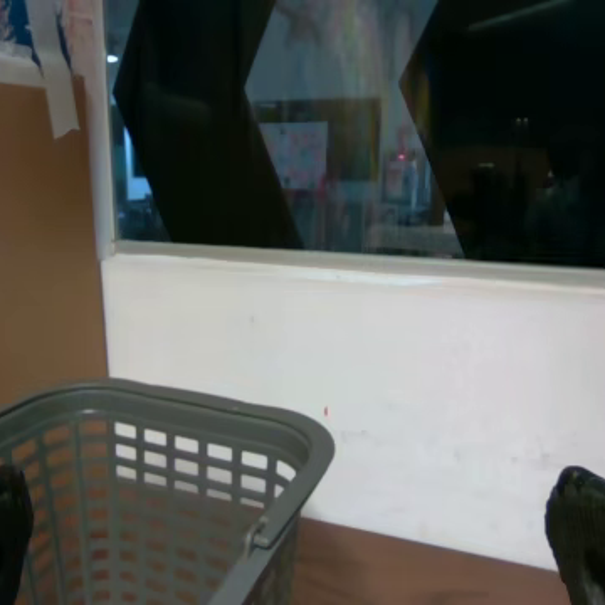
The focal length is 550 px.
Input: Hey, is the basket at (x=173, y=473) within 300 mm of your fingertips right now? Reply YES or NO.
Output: NO
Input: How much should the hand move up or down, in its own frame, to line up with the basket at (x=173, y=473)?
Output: 297 mm down
